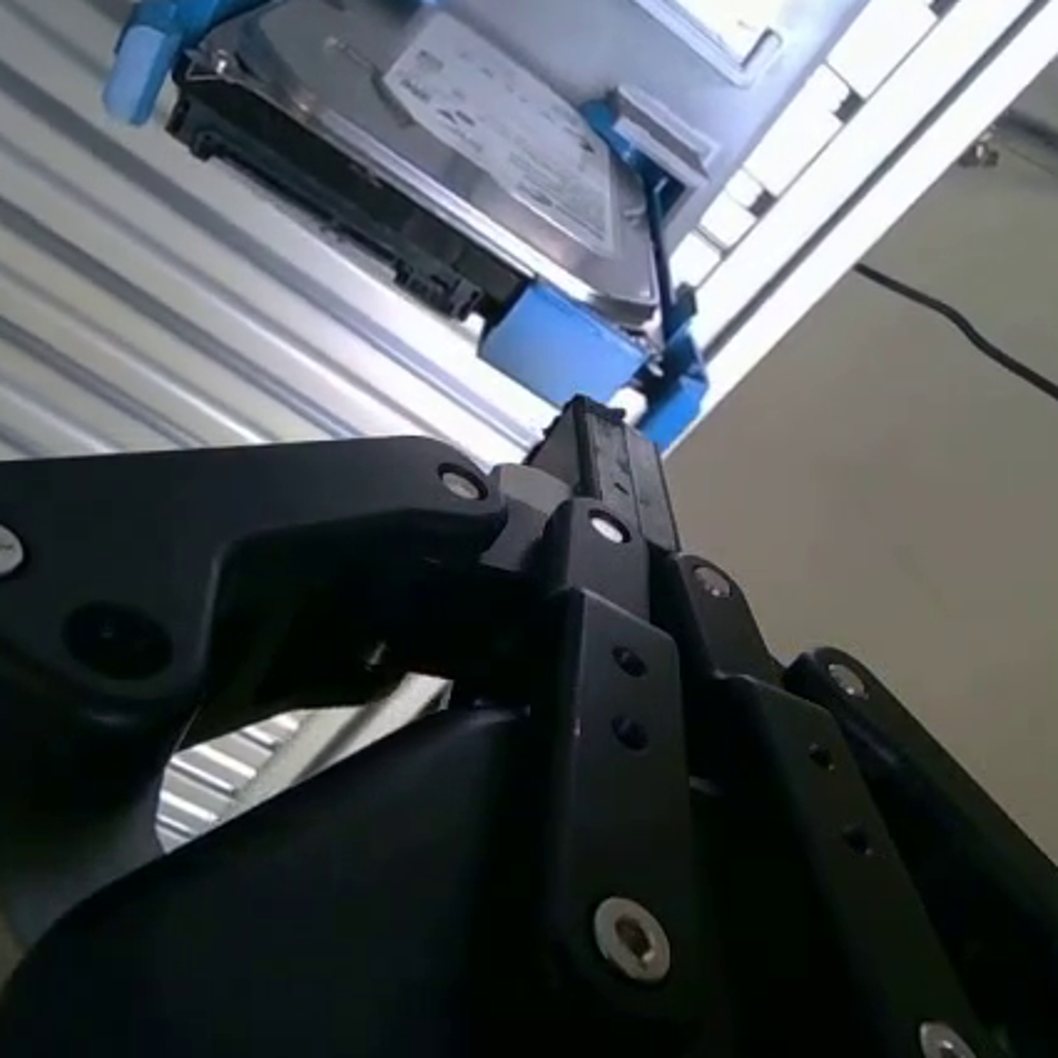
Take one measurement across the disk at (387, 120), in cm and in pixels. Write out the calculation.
True size: about 9.2 cm
Endpoints: (236, 23), (654, 293)
Size in the image = sqrt((654 - 236)^2 + (293 - 23)^2) = 498 px
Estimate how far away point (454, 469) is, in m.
0.115
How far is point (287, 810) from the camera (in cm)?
7.2
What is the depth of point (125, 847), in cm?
6.9
